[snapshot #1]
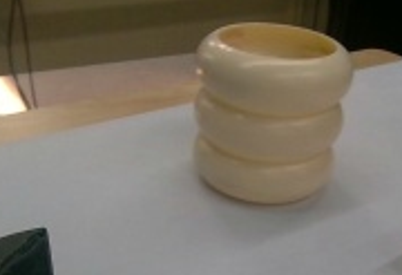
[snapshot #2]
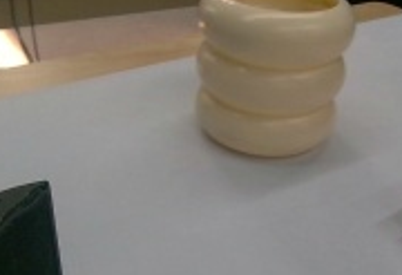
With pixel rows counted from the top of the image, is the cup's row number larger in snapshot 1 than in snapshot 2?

yes

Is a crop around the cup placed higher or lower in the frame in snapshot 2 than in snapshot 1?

higher

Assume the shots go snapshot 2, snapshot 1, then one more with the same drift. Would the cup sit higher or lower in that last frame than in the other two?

lower

